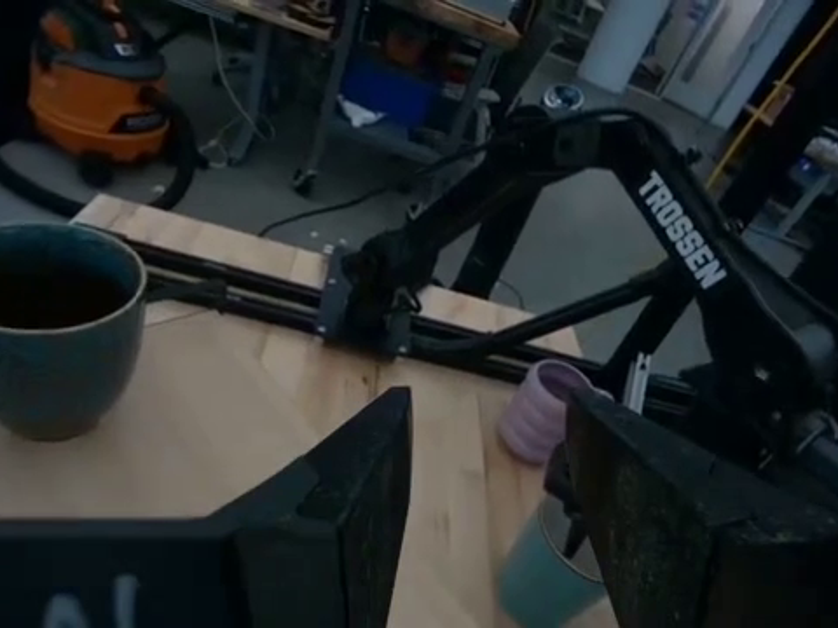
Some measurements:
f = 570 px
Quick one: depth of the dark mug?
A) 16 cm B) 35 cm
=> B
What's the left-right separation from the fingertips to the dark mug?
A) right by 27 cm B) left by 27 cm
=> B
